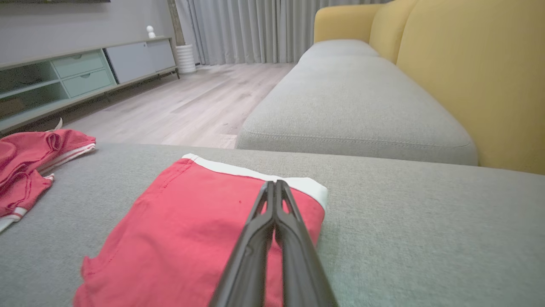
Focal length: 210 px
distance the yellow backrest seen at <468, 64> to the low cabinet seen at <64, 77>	2382 mm
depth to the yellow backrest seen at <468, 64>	522 mm
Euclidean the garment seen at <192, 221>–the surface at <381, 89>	673 mm
